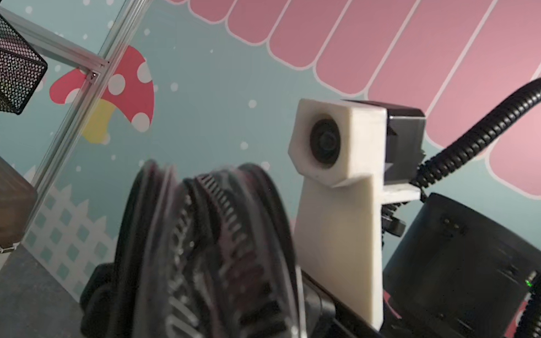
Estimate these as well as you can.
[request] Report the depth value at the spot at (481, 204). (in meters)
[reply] That's 0.690 m.
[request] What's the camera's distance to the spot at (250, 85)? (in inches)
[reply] The spot at (250, 85) sits about 29.6 in away.
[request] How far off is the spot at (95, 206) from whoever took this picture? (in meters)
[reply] It's roughly 0.803 m from the lens.
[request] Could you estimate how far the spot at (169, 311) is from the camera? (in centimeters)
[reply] 7.1 cm.
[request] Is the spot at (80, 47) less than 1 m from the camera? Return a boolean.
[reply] true
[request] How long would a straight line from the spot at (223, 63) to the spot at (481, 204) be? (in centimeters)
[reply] It's about 50.9 cm.
